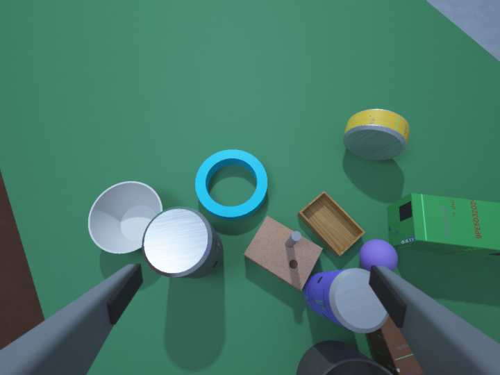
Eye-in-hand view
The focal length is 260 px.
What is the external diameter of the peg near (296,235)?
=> 0.011 m
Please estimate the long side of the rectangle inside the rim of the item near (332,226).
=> 0.074 m
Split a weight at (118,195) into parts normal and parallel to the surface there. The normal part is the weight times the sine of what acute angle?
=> 24°
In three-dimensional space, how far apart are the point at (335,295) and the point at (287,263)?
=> 0.112 m
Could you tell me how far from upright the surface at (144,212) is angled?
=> 90°
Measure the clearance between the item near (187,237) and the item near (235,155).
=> 0.018 m
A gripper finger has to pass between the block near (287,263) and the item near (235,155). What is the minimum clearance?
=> 0.020 m
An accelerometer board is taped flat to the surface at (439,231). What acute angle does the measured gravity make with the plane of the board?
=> 90°
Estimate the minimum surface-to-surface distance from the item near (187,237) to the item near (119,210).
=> 0.011 m
